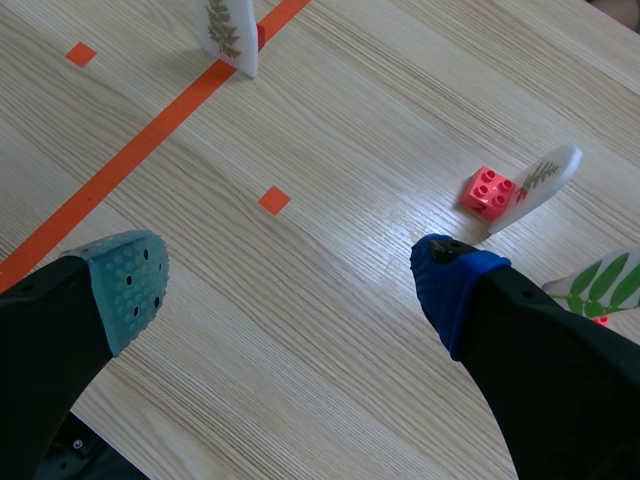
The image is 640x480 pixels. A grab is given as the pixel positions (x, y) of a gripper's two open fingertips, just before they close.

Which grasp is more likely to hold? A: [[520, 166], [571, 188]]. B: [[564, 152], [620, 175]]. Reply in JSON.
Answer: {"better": "A", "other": "misses"}

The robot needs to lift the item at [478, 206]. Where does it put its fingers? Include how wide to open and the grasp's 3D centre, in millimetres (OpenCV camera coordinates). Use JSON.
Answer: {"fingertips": [[510, 166], [579, 186]], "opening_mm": 56, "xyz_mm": [161, -45, 285]}

